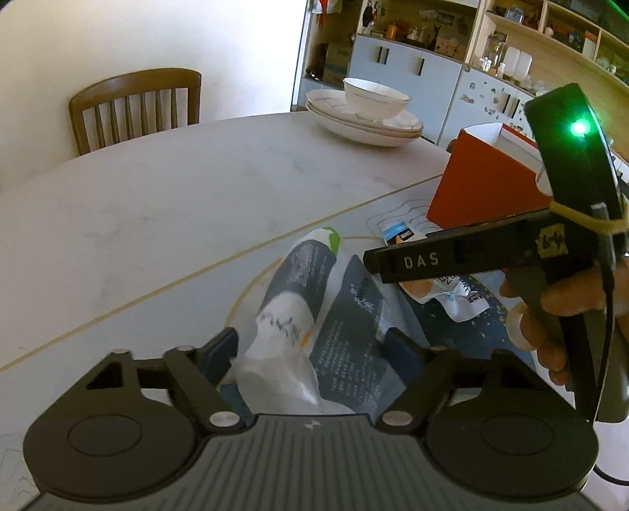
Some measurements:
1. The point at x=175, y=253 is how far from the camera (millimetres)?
218 millimetres
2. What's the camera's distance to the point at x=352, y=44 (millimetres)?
2035 millimetres
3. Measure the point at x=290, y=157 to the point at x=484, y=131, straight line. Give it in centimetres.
27.0 centimetres
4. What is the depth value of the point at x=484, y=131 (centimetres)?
32.4 centimetres
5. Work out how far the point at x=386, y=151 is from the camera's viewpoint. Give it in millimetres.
437 millimetres
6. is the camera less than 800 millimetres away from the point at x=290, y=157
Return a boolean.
True
